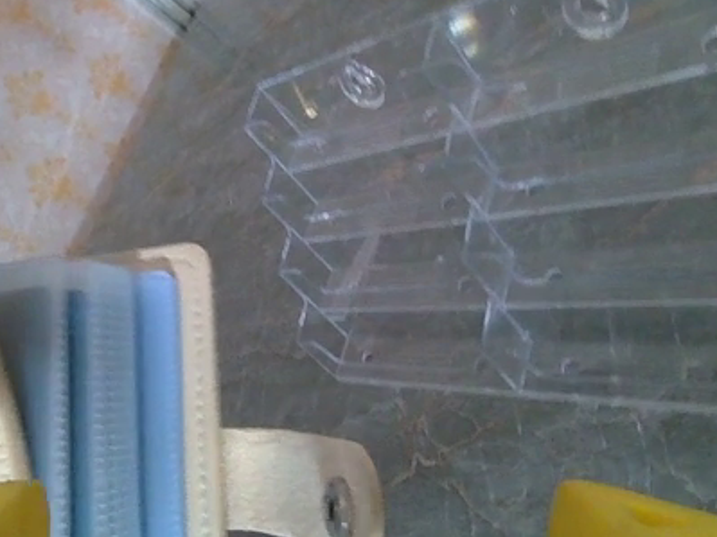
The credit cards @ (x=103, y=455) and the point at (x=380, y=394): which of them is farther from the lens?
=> The point at (x=380, y=394), by depth.
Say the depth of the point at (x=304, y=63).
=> About 0.518m.
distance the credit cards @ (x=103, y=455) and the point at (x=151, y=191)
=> It's about 0.491m.
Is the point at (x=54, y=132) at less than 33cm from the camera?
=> nope
